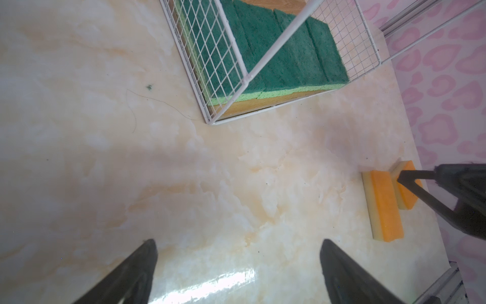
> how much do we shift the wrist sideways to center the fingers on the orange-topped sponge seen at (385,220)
From here, 10.7 inches right.
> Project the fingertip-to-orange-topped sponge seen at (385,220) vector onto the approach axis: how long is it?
Something like 6.2 inches.
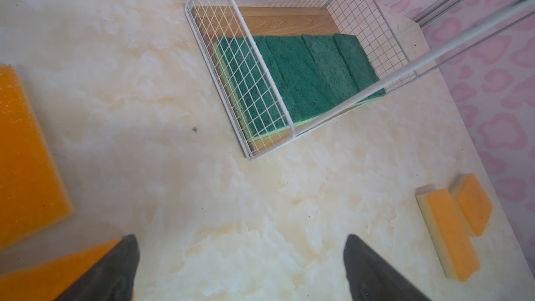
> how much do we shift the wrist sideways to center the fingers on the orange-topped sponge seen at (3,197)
From here, 6.0 inches left.
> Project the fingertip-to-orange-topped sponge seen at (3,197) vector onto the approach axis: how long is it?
Something like 1.8 inches.
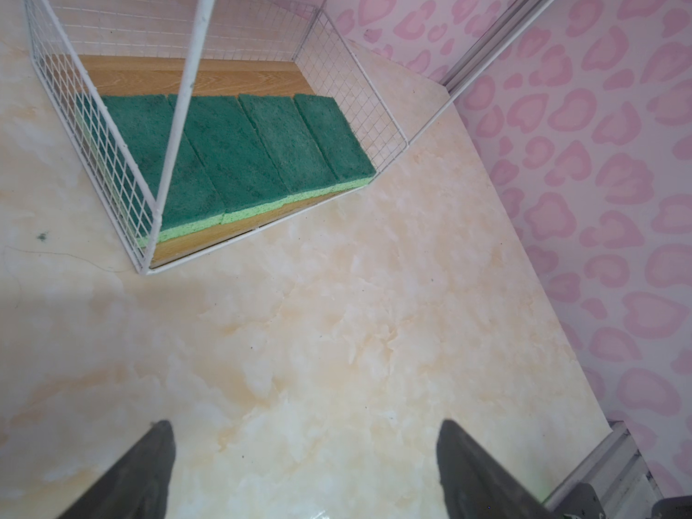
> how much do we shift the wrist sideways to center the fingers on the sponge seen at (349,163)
From here, 2.4 inches right.
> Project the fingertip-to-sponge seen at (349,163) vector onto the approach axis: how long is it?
Something like 12.4 inches.
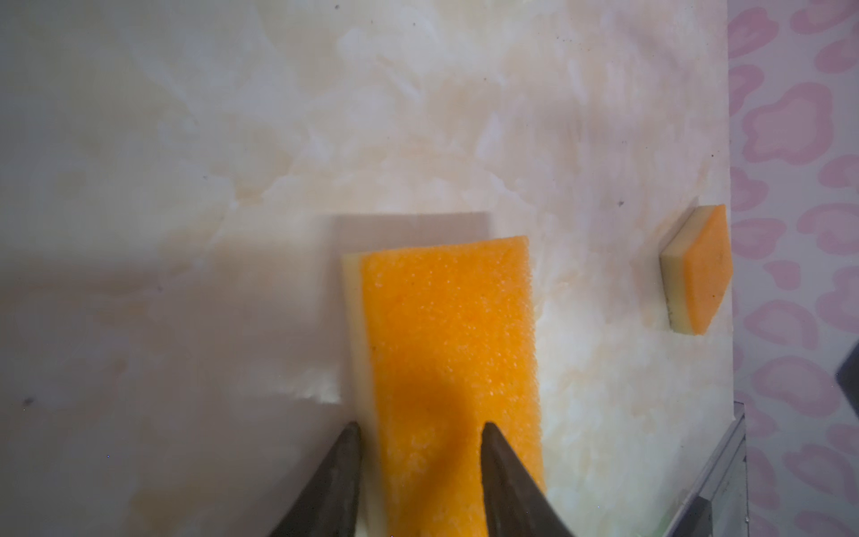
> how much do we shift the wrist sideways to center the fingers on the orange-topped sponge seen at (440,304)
From here, 0.3 inches right.
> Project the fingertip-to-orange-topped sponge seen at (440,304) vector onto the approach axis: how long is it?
Something like 0.7 inches.
